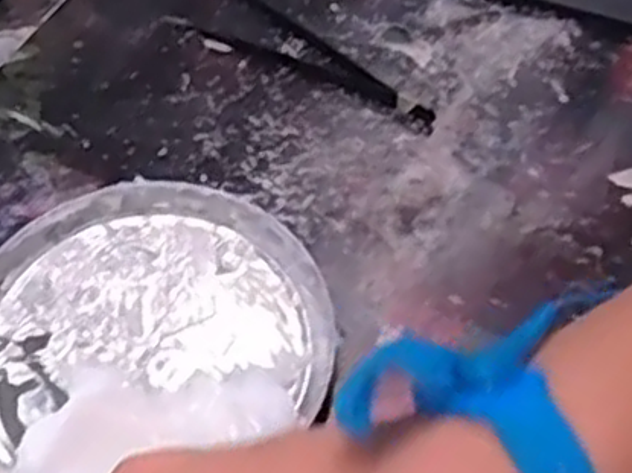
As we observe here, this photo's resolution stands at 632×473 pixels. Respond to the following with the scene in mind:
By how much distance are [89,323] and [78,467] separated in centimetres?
6.6

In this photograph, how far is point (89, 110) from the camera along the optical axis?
1.348 ft

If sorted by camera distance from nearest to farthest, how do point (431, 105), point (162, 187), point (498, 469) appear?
point (498, 469) → point (162, 187) → point (431, 105)

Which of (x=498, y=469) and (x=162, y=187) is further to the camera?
(x=162, y=187)

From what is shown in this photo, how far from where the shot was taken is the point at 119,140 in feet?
1.315

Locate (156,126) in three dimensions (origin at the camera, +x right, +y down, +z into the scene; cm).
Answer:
(-6.8, -4.7, 40.7)

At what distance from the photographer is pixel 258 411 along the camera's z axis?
314 millimetres

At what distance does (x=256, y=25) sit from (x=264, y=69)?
0.095 ft

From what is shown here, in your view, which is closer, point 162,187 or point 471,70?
point 162,187

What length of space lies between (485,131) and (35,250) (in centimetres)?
18.9

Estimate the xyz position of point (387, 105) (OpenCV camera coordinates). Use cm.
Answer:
(3.0, -5.6, 41.3)

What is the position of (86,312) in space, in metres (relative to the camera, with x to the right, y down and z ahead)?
(-0.084, 0.028, 0.352)

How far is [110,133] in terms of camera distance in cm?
40.3

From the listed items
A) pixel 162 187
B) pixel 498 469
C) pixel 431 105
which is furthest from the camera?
pixel 431 105

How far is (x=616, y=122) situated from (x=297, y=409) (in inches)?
7.57

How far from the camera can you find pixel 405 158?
15.75 inches

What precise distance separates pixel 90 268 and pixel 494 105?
0.599 feet

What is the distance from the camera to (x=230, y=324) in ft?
1.153

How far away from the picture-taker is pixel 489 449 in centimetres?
23.9

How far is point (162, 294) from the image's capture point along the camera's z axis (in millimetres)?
357

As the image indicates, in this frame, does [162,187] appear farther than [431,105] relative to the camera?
No

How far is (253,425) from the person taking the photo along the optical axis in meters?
0.309

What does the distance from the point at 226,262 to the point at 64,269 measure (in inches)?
2.39
